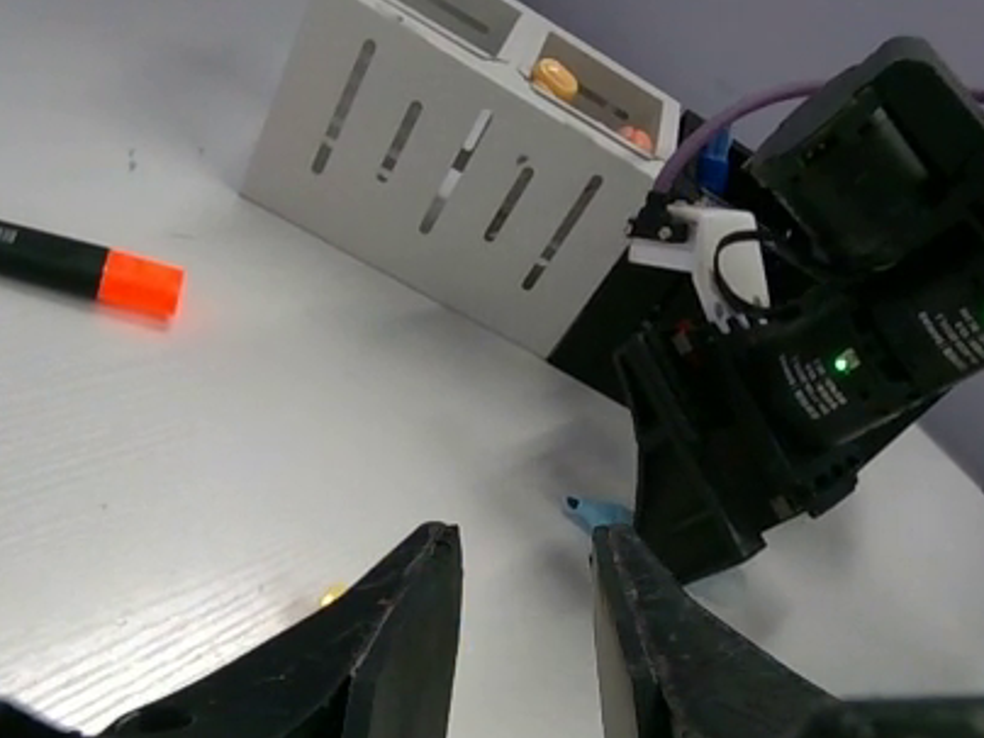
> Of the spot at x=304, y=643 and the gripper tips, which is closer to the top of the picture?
the gripper tips
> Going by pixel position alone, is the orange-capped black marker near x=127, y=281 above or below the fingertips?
above
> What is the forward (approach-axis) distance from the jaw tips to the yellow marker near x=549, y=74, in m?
about 0.346 meters
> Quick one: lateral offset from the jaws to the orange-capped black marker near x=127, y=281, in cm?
17.7 centimeters left
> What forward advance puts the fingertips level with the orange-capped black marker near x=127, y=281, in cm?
about 22.4 centimeters
